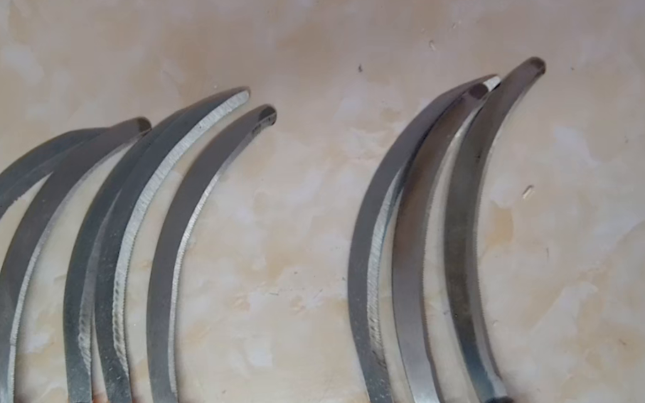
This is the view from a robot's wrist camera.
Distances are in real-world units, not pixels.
1. dist pixel (564, 396) to pixel (245, 276)?
about 17.2 cm
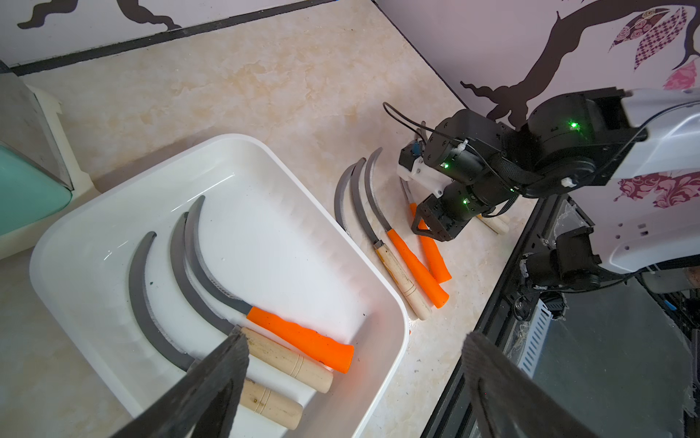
2. dist pixel (417, 69) to pixel (257, 23)?
about 39.6 cm
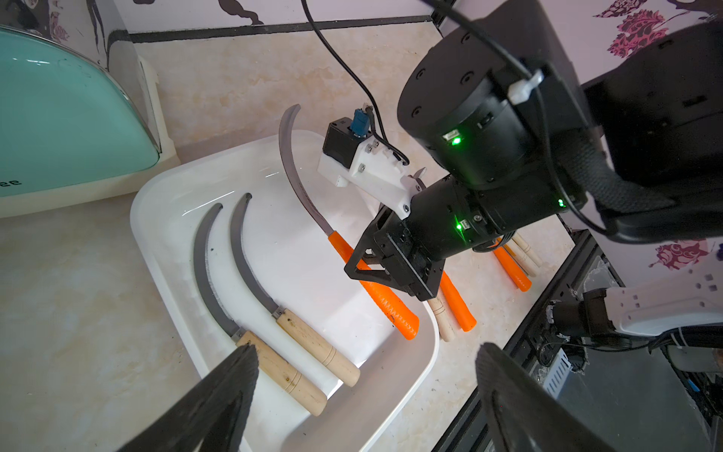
3. dist pixel (110, 74) to pixel (291, 244)?
about 24.2 cm
